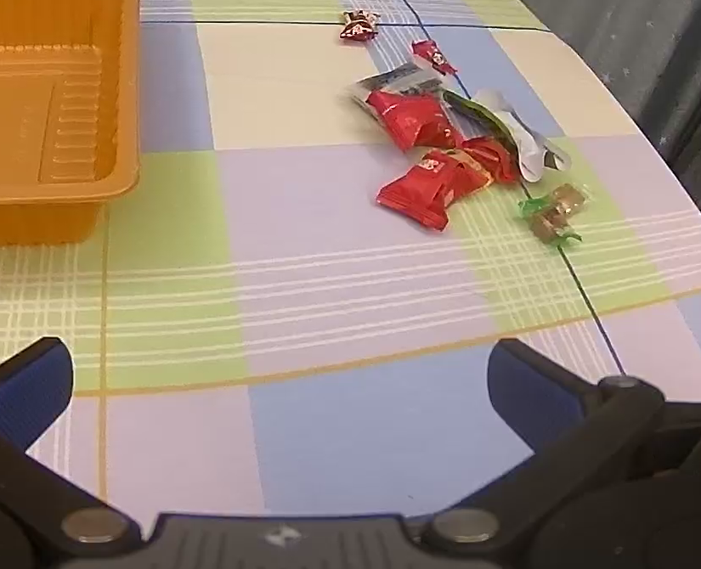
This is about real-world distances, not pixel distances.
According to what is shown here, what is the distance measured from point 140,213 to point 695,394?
1.199 feet

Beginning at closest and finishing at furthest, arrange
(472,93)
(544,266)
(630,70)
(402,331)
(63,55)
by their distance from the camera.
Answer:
(402,331), (544,266), (63,55), (472,93), (630,70)

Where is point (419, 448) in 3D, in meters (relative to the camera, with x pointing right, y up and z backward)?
(0.035, -0.082, -0.310)

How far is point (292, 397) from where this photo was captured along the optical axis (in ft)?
1.02

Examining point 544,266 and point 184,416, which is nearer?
point 184,416

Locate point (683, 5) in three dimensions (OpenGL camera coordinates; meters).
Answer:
(0.731, 0.558, -1.127)

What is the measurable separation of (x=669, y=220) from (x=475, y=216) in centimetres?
18.1

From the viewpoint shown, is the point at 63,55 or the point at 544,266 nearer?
the point at 544,266

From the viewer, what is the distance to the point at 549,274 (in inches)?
15.84

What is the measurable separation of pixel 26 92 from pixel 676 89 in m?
1.51

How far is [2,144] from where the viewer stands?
1.217 feet

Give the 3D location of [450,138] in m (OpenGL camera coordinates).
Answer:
(0.075, 0.106, -0.455)

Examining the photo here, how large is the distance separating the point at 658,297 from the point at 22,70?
1.635 ft

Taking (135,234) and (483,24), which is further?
(483,24)

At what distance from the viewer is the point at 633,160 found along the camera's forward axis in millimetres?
511

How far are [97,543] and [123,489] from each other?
22.6 centimetres

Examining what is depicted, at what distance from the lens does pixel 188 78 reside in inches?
18.00

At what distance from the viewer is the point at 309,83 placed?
0.48 meters

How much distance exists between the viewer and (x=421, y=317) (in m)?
0.36

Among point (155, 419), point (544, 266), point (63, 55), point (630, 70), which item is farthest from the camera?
point (630, 70)

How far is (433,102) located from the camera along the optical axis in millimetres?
453

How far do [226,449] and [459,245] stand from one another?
0.20 metres

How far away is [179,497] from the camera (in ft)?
0.88
